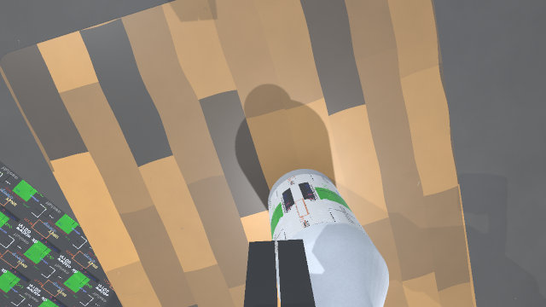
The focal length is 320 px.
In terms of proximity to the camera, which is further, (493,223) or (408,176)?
(493,223)

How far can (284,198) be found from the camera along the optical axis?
26.6cm

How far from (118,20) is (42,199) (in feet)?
3.430

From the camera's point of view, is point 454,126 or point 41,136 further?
point 454,126

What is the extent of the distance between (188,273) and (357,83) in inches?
9.90

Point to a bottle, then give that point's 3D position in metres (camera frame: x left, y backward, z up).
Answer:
(328,240), at (-0.032, -0.189, -0.051)

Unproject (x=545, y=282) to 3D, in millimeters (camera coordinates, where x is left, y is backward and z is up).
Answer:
(-309, -368, -146)

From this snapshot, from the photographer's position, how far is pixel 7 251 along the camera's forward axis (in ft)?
3.619

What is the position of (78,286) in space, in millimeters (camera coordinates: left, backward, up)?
(695, -1157, -476)

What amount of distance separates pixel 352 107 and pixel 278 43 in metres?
0.088

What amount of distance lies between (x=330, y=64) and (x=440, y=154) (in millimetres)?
141

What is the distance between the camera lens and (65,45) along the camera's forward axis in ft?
0.881

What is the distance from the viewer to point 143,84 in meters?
0.281

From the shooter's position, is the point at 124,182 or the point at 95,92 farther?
the point at 124,182

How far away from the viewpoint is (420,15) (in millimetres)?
280

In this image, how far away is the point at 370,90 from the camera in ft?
0.968

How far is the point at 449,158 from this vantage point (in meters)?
0.318

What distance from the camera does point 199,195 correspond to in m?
0.312
